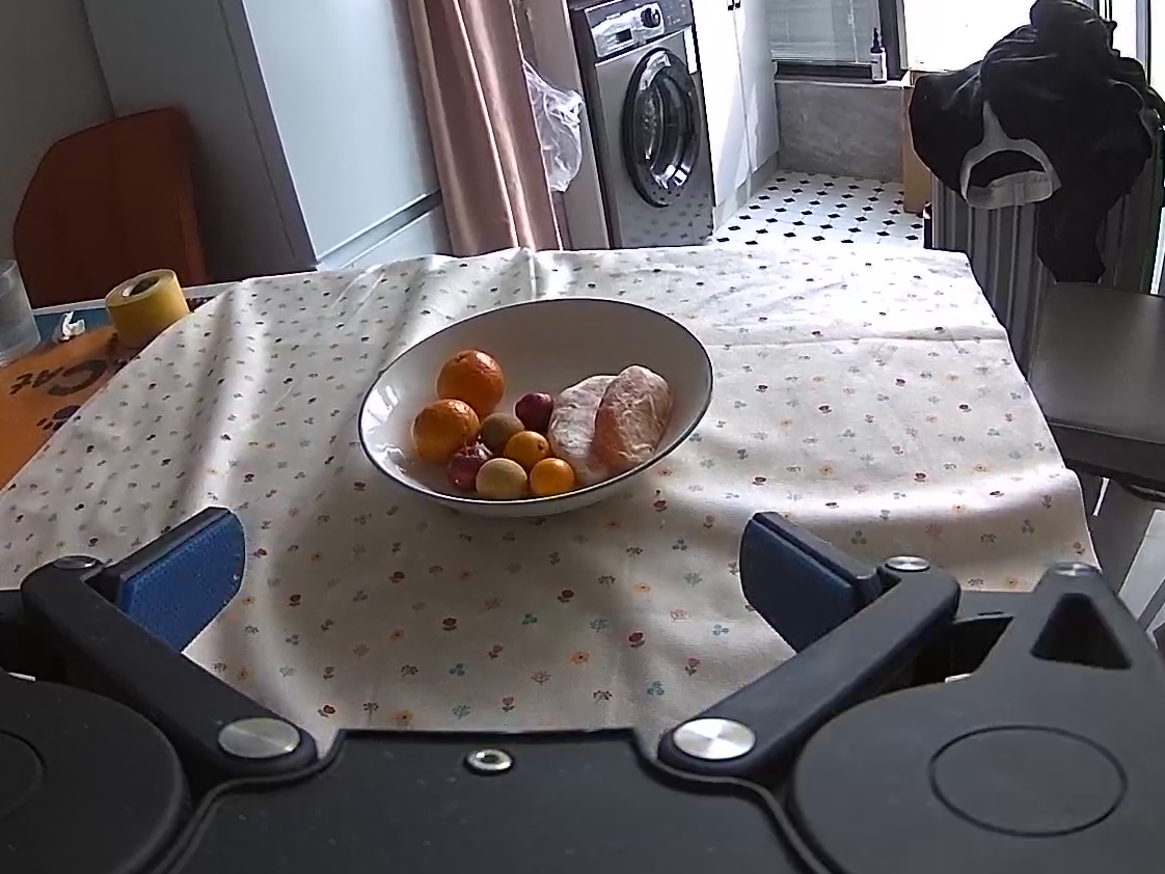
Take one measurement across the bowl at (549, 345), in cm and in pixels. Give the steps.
True size ≈ 20.3 cm
Edges: (359, 437), (712, 381)
Apparent size = √((712 - 359)² + (437 - 381)²) = 357 px
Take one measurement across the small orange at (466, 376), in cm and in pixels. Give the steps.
True size ≈ 4.1 cm
Edges: (443, 366), (503, 394)
Apparent size = √((503 - 443)² + (394 - 366)²) = 66 px
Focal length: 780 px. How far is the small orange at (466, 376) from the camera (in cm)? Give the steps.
Depth = focal length × true size / apparent size = 780 × 4.1 / 66 = 48.5 cm
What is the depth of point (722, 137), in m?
2.36
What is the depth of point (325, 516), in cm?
43.2
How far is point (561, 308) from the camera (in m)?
0.53
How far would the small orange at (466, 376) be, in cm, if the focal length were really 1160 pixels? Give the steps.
Depth = focal length × true size / apparent size = 1160 × 4.1 / 66 = 72.1 cm
